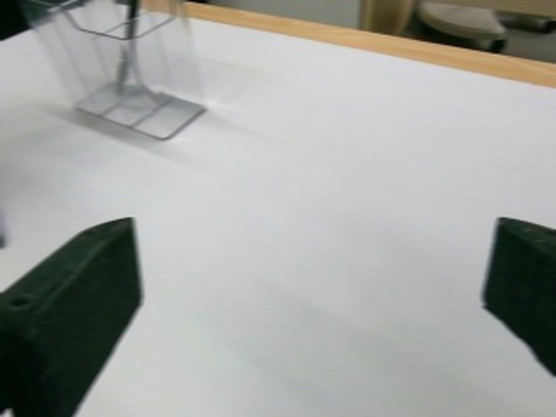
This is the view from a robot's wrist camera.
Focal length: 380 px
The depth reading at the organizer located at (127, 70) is 27.4 centimeters.
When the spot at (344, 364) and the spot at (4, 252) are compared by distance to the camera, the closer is the spot at (344, 364).
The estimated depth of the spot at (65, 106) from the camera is 36.6 centimeters.
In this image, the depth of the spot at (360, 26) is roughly 141.8 centimeters.
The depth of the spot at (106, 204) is 26.8 centimeters.
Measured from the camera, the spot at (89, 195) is 27.6 centimeters away.
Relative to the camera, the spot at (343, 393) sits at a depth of 17.2 centimeters.
